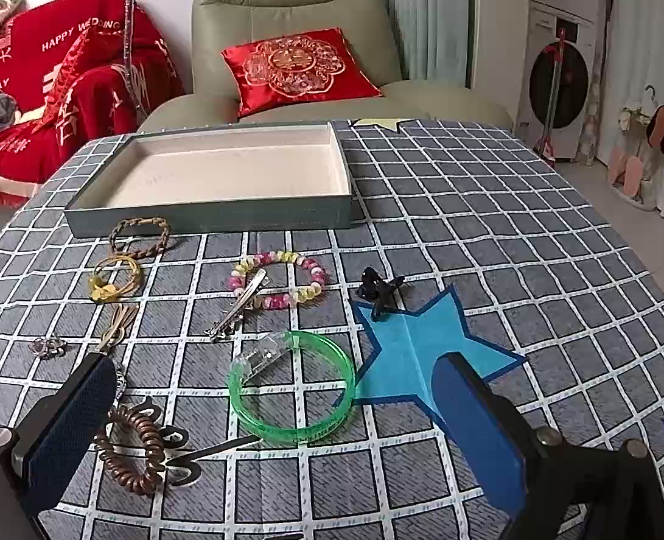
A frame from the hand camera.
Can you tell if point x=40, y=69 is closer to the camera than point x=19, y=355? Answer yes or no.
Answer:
no
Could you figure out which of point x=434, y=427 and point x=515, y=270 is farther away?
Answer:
point x=515, y=270
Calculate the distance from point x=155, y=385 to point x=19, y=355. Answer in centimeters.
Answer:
about 12.9 centimetres
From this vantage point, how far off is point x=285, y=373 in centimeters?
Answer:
about 22.9 centimetres
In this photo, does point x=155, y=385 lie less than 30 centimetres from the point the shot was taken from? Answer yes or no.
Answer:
yes
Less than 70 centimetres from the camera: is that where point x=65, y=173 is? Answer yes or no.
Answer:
yes
